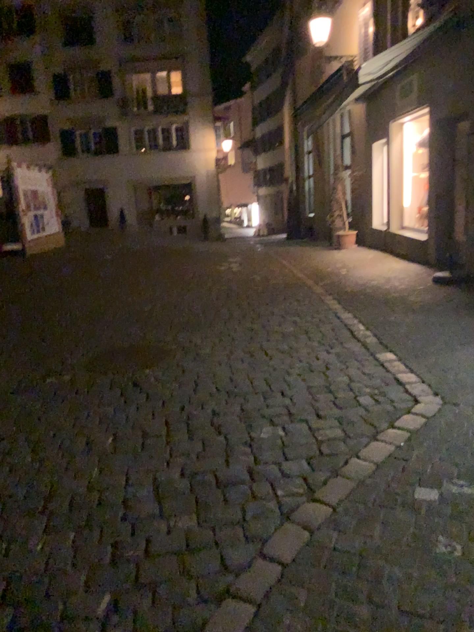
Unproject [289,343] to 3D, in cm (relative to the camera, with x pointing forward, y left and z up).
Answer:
(466, -47, -30)

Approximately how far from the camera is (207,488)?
2521mm

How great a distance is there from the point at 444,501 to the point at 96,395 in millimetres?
2430

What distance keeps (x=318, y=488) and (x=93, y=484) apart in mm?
1120

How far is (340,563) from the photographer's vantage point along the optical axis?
195 cm

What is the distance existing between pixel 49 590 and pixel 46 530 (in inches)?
14.7

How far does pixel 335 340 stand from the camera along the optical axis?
4.62 m

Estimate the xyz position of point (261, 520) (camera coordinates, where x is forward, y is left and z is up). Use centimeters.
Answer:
(225, -11, -91)

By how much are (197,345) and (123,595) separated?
2.91 m

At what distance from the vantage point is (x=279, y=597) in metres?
1.83

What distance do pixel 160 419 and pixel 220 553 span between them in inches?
52.1

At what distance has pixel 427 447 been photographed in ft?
8.94

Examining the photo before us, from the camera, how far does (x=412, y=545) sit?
6.56 ft

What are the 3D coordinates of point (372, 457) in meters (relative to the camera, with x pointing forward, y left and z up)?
(2.68, -0.70, -0.76)

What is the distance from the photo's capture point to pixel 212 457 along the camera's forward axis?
9.23ft

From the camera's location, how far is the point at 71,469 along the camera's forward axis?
279 cm

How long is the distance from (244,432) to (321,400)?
636 mm

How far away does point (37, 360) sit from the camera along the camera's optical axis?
4.61m
